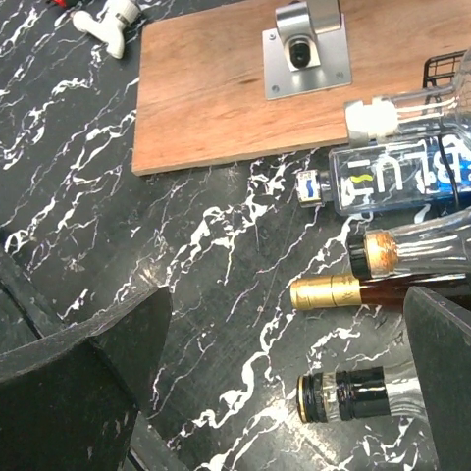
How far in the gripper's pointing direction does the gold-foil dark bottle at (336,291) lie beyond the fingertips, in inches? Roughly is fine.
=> approximately 5 in
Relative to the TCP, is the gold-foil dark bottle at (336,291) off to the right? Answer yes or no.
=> yes
